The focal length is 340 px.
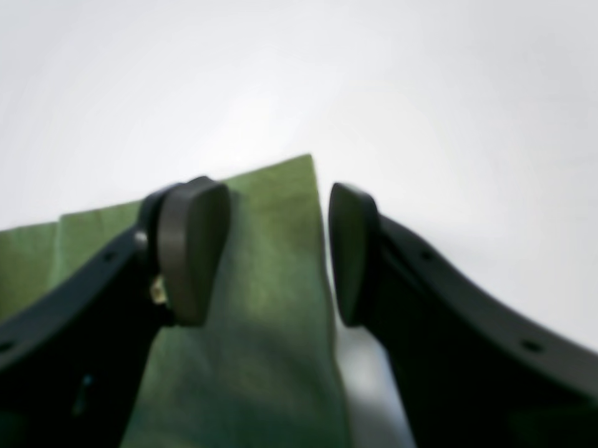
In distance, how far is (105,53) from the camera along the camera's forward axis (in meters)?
0.166

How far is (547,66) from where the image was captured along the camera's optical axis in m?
0.117

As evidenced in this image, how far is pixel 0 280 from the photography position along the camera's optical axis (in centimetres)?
14.3

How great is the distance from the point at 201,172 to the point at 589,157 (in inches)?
5.28

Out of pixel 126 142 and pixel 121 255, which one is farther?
pixel 126 142

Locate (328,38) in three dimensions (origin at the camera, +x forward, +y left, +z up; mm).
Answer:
(138, -11, 74)

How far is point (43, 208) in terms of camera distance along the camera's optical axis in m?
0.163

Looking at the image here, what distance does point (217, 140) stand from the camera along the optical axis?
0.472 ft

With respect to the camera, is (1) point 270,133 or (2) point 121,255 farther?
(1) point 270,133

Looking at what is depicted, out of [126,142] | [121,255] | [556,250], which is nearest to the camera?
[121,255]

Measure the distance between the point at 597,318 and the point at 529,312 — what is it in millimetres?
16

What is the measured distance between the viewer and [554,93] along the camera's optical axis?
11.6 centimetres

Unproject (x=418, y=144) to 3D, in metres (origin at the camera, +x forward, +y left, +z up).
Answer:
(0.123, -0.041, 0.028)

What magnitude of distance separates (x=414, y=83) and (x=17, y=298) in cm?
18.5

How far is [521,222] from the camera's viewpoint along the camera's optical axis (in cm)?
11.2

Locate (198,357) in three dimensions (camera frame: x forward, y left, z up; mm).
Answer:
(128, 39, -51)

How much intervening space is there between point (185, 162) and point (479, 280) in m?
0.120

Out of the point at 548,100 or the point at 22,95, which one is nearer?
the point at 548,100

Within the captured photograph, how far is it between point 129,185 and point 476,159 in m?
0.141

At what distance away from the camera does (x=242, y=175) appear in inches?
5.41

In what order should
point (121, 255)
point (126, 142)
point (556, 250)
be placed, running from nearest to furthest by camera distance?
point (121, 255), point (556, 250), point (126, 142)

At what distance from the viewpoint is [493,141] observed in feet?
0.386

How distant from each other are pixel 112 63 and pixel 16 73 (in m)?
0.070
